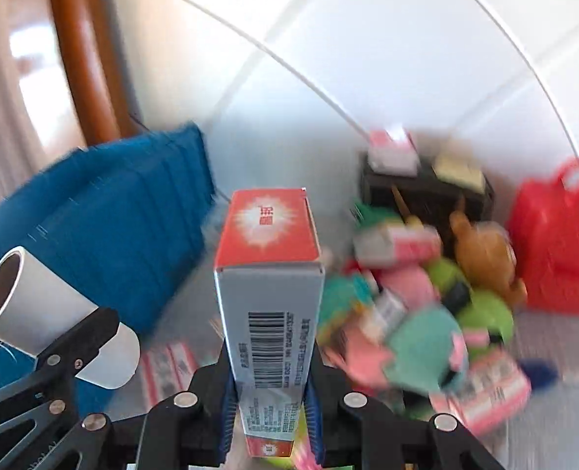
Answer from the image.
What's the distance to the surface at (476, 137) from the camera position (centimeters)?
about 54.6 centimeters
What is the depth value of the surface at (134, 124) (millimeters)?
about 770 millimeters
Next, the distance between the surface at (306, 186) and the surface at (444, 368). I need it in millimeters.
about 576 millimeters
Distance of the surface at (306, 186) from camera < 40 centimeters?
no
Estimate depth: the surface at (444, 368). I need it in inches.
about 10.8 inches
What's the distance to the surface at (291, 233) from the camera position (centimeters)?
about 7.4 centimeters
